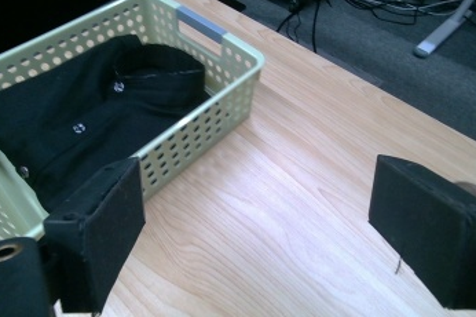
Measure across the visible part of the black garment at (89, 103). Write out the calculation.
Physical size ≈ 22.0 cm
Endpoints: (9, 159), (171, 47)
Size in pixels = √((171 - 9)² + (159 - 47)²) = 197 px
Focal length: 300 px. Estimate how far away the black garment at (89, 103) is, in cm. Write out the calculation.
Distance from the camera = focal length · physical size / size in pixels = 300 · 22.0 / 197 = 33.5 cm
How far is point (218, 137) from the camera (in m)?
0.341
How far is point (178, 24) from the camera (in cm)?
37.7
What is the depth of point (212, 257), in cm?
27.9
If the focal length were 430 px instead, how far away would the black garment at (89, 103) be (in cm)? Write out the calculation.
Distance from the camera = focal length · physical size / size in pixels = 430 · 22.0 / 197 = 48.0 cm
